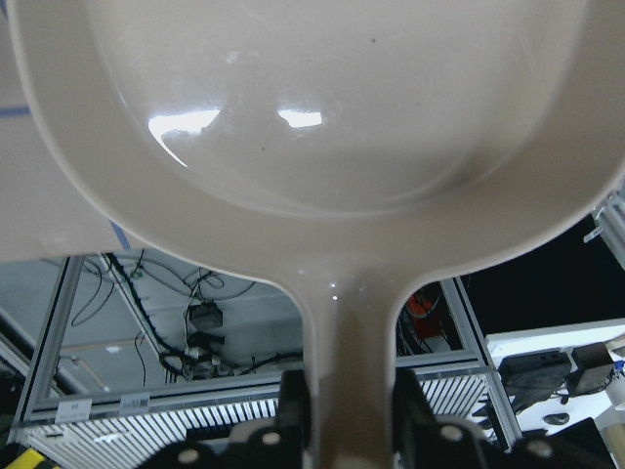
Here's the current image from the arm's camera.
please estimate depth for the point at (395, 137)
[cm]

19.9 cm

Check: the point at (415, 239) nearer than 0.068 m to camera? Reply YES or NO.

NO

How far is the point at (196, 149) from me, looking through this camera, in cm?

19.6 cm

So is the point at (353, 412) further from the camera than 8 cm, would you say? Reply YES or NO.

YES

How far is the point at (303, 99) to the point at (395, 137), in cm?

4.3 cm

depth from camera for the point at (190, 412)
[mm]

1084 mm

